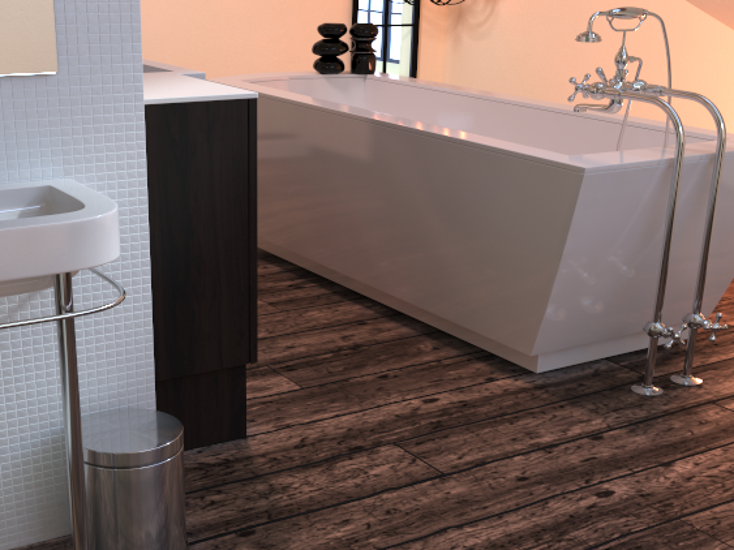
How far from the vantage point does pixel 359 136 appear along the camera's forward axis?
3.68 meters

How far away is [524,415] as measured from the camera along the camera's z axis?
3.04m

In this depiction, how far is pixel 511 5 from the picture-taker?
6329mm

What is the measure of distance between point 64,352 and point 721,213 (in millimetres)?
2071

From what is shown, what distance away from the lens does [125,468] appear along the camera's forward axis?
2.10 meters

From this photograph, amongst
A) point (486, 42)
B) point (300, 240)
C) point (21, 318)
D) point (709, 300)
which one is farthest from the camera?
point (486, 42)

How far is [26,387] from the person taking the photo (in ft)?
7.20

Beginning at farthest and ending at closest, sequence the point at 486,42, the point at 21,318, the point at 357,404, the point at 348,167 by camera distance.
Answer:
the point at 486,42, the point at 348,167, the point at 357,404, the point at 21,318

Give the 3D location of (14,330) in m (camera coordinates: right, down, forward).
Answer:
(-0.66, 0.10, 2.15)

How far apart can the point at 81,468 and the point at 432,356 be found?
1655 millimetres

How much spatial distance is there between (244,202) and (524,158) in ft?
2.70

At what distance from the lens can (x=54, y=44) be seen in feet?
6.65

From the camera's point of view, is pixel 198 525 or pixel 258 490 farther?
pixel 258 490

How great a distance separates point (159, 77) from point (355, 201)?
1090 millimetres

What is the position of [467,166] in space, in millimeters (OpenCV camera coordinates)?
(279, -303, 3255)

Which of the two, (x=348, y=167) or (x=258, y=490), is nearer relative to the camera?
(x=258, y=490)

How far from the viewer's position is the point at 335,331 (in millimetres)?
3652

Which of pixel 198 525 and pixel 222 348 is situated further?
pixel 222 348

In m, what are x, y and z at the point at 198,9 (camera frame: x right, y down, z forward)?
(-0.86, -1.35, 5.91)

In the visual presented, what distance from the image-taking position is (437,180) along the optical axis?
11.1 feet

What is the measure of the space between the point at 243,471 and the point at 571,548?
775 millimetres

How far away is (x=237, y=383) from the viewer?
9.14 feet

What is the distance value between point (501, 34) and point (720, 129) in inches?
137
